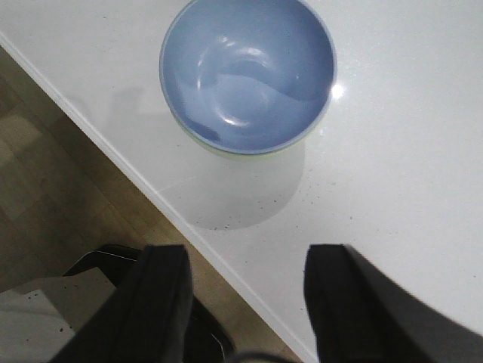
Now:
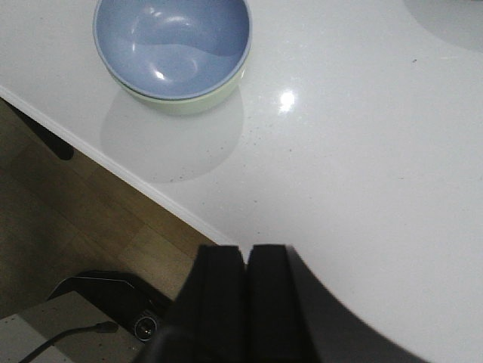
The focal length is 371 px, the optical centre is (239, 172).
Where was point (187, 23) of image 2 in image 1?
[261, 56]
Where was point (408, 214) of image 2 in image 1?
[473, 319]
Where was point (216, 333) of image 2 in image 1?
on the gripper
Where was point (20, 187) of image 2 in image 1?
[60, 150]
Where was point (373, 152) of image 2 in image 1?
[445, 237]
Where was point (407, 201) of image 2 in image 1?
[474, 303]
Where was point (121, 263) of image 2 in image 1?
[145, 242]
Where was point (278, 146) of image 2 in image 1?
[338, 210]
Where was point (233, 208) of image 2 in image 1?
[278, 273]
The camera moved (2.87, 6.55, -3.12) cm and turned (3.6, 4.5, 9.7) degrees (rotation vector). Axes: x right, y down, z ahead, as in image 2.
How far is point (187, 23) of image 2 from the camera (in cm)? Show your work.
Same point in image 1: (261, 56)
Lens distortion: small
With the camera's turn undone = (261, 56) rotated by (-3.6, -4.5, -9.7) degrees = (214, 81)
Shift in y = 81 − 23 = 58 px
Pixels from centre = 81 − 172 = -91 px
Depth = (focal length × move down − pixels from centre × move ahead) / shift = (371 × 6.55 − (-91) × (-3.12)) / 58 = (2430.05 − 283.92) / 58 = 2146.13 / 58 = 37.0 cm
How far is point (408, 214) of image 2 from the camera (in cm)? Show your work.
Same point in image 1: (473, 319)
Lens distortion: small
With the camera's turn undone = (473, 319) rotated by (-3.6, -4.5, -9.7) degrees = (461, 300)
Shift in y = 300 − 214 = 86 px
Pixels from centre = 300 − 172 = 128 px
Depth = (focal length × move down − pixels from centre × move ahead) / shift = (371 × 6.55 − 128 × (-3.12)) / 86 = (2430.05 − (-399.36)) / 86 = 2829.41 / 86 = 32.9 cm
